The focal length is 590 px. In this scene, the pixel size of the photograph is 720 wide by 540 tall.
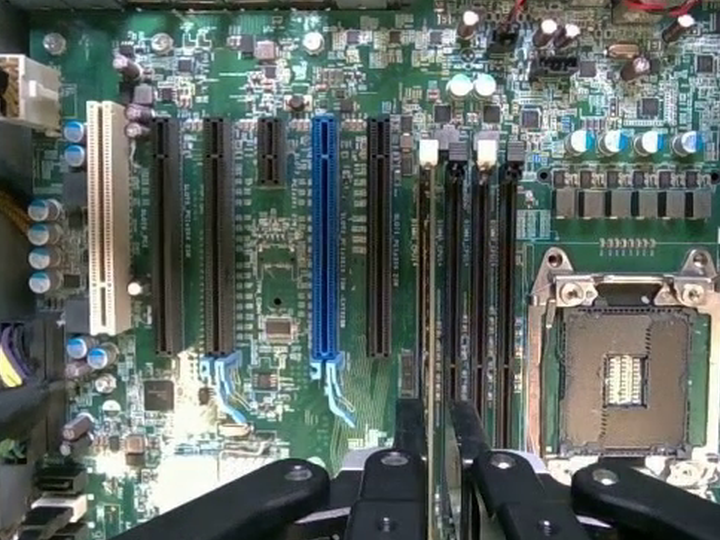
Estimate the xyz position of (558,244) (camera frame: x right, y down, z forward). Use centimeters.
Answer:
(7.6, -1.0, 22.1)

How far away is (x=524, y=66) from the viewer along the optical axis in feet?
0.709

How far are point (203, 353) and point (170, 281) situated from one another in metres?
0.031

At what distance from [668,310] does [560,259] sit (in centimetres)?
4.6

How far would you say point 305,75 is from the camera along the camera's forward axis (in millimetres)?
221

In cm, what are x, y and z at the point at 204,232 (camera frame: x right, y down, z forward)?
(-5.8, -1.4, 22.0)

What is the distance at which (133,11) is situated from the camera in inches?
8.75

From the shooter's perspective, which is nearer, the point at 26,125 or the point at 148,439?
the point at 26,125

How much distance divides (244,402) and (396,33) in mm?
153

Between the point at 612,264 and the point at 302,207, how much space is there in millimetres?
121

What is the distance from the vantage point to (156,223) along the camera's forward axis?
22.0cm

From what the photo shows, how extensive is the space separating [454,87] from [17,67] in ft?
0.500

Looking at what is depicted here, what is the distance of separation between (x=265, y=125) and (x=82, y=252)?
87mm

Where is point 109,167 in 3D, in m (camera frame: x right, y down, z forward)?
(-0.090, -0.037, 0.214)

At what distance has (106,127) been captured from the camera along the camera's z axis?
0.695 feet

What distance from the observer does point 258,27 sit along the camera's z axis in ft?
0.723

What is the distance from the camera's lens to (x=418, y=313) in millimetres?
225

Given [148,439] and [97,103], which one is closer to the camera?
[97,103]

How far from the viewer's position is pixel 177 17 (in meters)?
0.222

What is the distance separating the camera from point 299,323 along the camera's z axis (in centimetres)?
22.9
